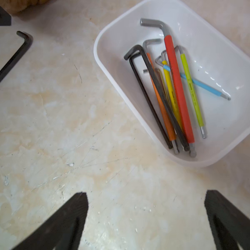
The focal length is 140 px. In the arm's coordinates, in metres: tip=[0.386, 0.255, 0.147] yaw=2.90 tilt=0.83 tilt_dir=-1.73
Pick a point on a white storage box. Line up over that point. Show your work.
White storage box: at (242, 112)
Where the gripper would land: (151, 190)
Error right in the image ~ 0.145 m
Error up in the image ~ 0.109 m
Image right, in the arm's axes = (cos(yaw), sin(yaw)) = (cos(2.90), sin(2.90)) = (-0.971, 0.239)
Image up, in the arm's axes = (-sin(yaw), cos(yaw)) = (-0.239, -0.971)
Move = error right * image right + error up * image up = 0.145 * (-0.971, 0.239) + 0.109 * (-0.239, -0.971) = (-0.167, -0.071) m
New position = tip + move = (0.386, 0.255) + (-0.167, -0.071) = (0.219, 0.184) m
Length of the move = sqrt((-0.167)**2 + (-0.071)**2) = 0.181 m
Lined up to begin with (within 0.02 m)? 0.181 >= 0.02, so no
